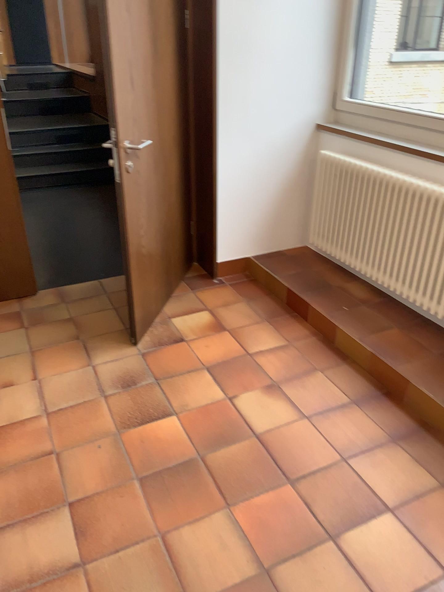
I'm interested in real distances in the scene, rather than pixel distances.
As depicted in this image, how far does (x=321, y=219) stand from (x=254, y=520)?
77.8 inches

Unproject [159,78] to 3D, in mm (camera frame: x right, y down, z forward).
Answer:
(-325, -1114, 2600)

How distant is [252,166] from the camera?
9.99 ft

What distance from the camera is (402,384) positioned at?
2.16 meters

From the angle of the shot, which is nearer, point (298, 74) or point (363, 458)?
point (363, 458)

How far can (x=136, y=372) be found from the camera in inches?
93.3

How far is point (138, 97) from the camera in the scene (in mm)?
2193

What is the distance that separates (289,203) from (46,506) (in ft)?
7.63

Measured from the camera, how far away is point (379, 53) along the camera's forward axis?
10.0 ft

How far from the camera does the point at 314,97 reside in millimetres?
3035

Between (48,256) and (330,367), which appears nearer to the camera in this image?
(330,367)

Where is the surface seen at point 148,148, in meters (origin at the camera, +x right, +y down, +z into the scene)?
(-0.35, -0.67, 2.34)

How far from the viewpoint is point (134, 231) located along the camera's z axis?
7.79ft

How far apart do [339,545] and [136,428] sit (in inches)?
35.3

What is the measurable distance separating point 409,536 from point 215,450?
74 centimetres

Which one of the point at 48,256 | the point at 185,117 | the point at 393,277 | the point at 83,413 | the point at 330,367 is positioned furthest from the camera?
the point at 48,256

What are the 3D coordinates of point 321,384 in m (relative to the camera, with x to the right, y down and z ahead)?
(0.47, 0.44, 2.32)

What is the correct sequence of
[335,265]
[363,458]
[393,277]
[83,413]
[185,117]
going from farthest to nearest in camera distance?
[335,265] > [185,117] > [393,277] > [83,413] > [363,458]

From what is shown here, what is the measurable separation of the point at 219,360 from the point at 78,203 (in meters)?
2.83

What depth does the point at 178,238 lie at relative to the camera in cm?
311

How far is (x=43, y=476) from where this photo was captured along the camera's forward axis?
1.80 m

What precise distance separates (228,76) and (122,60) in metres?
0.83
